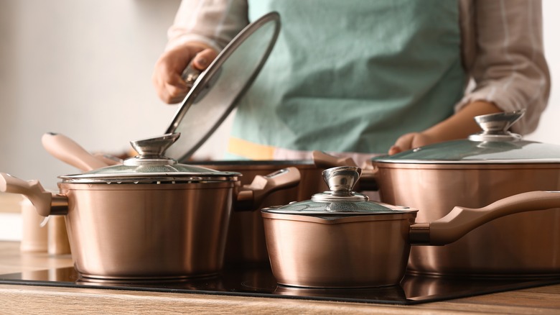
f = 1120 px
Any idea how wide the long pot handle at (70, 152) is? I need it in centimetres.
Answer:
about 2.9 centimetres
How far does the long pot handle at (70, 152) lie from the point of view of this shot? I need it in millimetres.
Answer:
about 1474 millimetres
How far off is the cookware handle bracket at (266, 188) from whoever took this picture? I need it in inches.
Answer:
about 53.3 inches
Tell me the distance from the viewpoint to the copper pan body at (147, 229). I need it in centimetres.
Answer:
about 123.9 centimetres
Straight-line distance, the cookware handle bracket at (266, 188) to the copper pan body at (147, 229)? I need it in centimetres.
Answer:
about 17.9 centimetres
